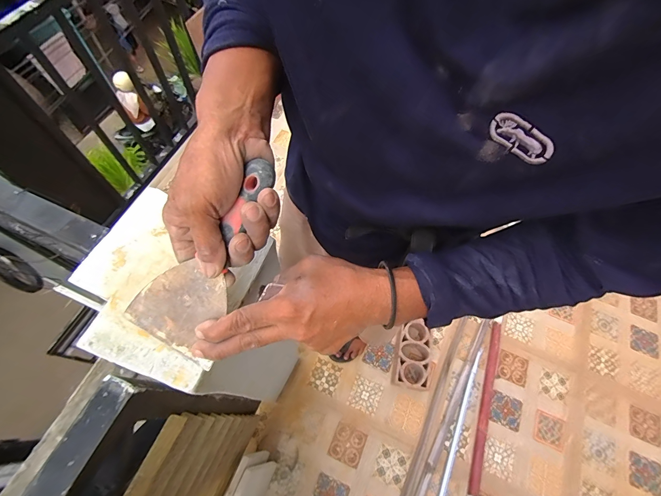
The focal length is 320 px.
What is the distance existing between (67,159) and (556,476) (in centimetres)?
198.7

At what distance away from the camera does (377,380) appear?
120.9cm

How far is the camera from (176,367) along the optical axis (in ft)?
1.035

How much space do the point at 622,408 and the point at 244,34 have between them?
1665 millimetres

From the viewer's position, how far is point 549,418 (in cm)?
116.9

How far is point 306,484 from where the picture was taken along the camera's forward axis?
105.1 cm

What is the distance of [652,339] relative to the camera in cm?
130.9

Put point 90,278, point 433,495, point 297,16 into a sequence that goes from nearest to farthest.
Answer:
point 297,16, point 90,278, point 433,495

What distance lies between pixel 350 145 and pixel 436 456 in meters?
1.176

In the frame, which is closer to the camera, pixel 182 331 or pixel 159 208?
pixel 182 331

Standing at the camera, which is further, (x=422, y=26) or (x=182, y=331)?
(x=182, y=331)

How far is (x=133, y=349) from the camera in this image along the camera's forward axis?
0.319m

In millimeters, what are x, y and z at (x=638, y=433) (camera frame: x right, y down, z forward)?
(1094, 658, 1149)

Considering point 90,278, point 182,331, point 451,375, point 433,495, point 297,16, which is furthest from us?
point 451,375

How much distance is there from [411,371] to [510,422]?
14.93 inches

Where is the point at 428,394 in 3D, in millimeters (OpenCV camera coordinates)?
(361, 535, 1186)

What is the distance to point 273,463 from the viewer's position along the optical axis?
1.055m

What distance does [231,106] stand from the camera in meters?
0.269

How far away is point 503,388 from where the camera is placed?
3.965ft

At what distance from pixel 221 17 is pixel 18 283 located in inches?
36.36

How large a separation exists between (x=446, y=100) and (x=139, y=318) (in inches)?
12.72

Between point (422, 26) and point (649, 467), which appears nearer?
point (422, 26)

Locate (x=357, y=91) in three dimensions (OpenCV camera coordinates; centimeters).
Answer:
(1.9, -11.3, 23.4)
